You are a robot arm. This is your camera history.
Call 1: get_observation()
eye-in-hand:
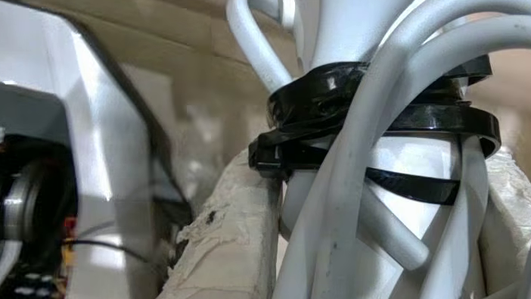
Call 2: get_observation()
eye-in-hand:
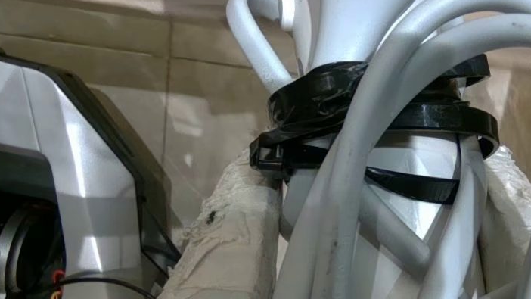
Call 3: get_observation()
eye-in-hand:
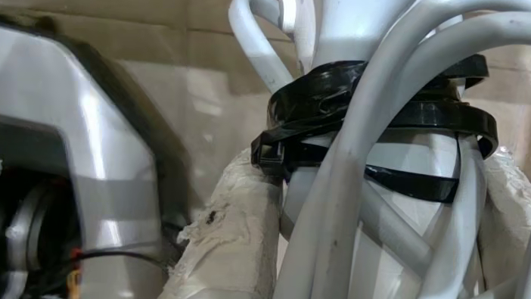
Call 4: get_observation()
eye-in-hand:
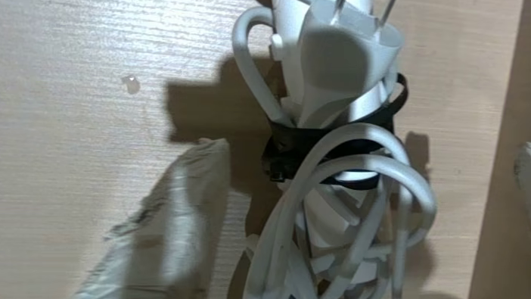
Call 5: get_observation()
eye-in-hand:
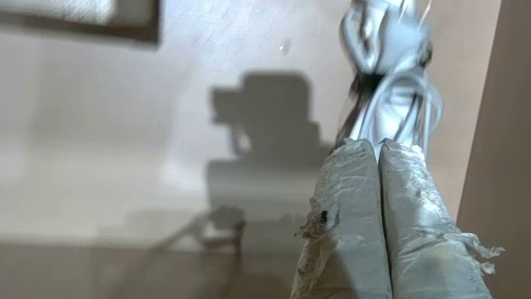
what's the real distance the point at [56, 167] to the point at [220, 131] About 11.3 cm
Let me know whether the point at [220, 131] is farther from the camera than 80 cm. Nope
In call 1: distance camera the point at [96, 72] About 59.2 cm
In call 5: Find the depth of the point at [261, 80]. About 35.6 cm
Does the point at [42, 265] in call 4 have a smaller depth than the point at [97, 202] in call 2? Yep
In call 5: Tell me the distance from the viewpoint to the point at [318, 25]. About 35.1 cm
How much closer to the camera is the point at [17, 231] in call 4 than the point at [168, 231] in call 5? 18.5 cm
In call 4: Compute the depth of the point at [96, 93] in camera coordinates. About 18.4 cm
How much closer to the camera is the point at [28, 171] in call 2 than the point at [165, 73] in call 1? 24.4 cm
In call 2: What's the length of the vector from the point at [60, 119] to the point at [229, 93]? About 28.7 cm
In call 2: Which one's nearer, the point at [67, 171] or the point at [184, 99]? The point at [67, 171]
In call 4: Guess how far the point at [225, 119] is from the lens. About 19.9 cm
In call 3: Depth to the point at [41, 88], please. About 54.2 cm
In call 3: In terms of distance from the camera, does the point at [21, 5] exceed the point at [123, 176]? Yep
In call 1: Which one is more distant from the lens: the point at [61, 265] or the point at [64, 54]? The point at [61, 265]
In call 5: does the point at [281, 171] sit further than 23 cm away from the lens Yep
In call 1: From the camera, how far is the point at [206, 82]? About 83.2 cm
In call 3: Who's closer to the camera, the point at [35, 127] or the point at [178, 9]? The point at [35, 127]
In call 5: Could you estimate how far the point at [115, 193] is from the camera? About 36.5 cm
